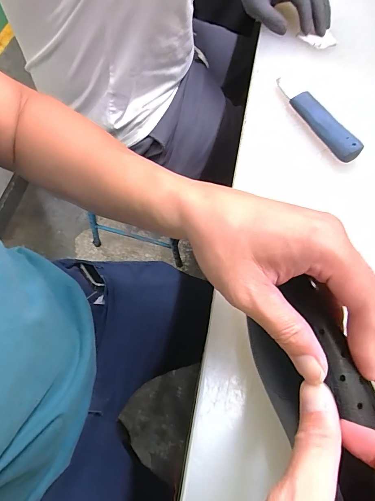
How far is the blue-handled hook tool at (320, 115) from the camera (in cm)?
41.3
